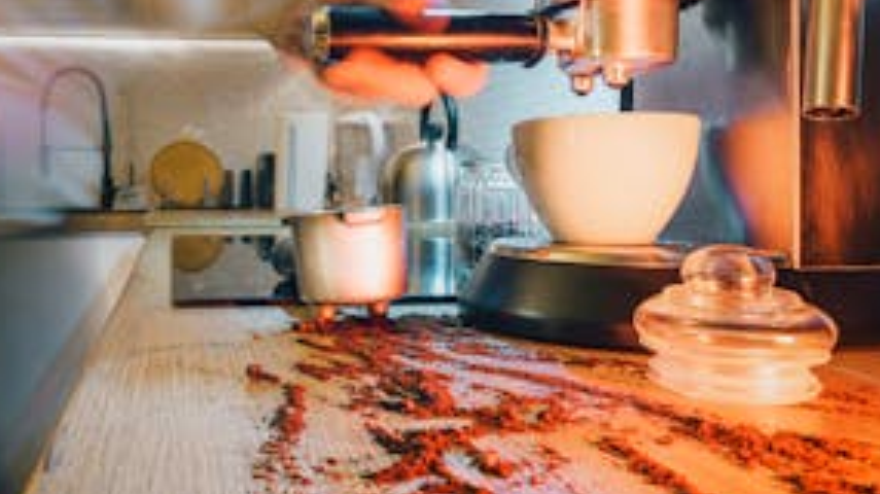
The longest measurement of the portafilter handle is around 0.123 metres.
The image puts the silver kettle at a depth of 1.260 metres.
From the lens, the portafilter handle is about 0.562 metres away.
In reality, the portafilter handle is 0.026 metres wide.
The distance between the camera and the white ceramic cup comes out to 0.540 metres.
